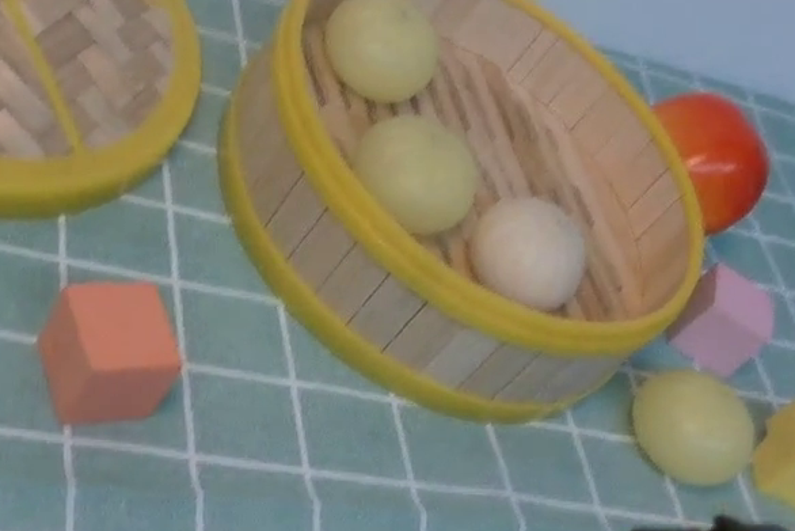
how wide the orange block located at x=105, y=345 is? 4.8 centimetres
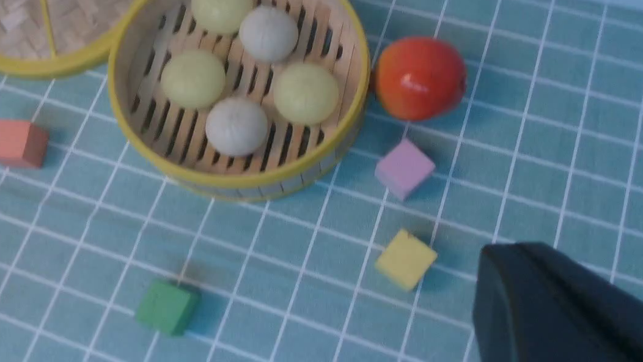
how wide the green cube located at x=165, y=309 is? 4.1 centimetres
